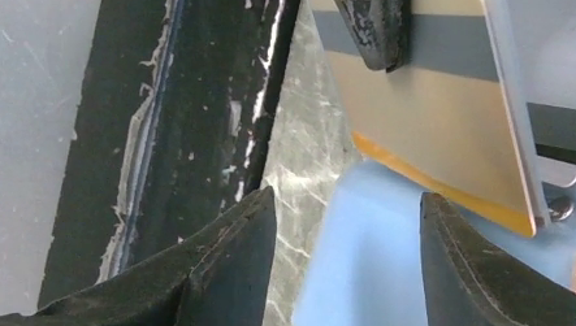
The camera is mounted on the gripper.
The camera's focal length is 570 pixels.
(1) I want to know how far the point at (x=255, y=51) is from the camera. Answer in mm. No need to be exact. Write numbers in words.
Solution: two hundred sixty-seven millimetres
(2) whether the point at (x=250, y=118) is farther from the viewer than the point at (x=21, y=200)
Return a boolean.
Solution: false
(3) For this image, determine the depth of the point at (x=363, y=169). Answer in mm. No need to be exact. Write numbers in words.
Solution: one hundred seventy-eight millimetres
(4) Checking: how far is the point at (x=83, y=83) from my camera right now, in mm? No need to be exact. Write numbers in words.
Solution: three hundred twenty-two millimetres
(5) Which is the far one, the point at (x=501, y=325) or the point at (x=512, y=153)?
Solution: the point at (x=512, y=153)
